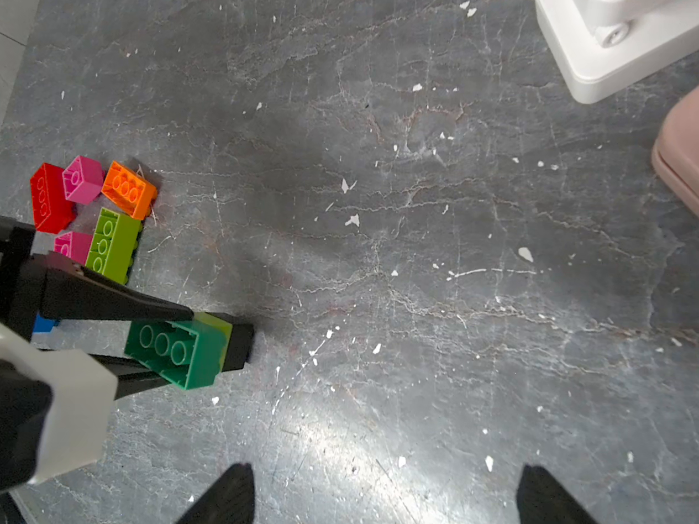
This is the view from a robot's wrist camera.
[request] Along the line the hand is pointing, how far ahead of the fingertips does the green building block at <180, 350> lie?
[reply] 12 cm
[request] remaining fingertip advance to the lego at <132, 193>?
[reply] 27 cm
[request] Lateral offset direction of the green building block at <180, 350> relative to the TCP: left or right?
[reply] left
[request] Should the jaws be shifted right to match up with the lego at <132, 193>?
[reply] no
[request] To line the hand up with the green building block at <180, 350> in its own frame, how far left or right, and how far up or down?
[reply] left by 13 cm, then down by 6 cm
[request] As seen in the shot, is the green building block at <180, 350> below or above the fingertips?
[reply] above
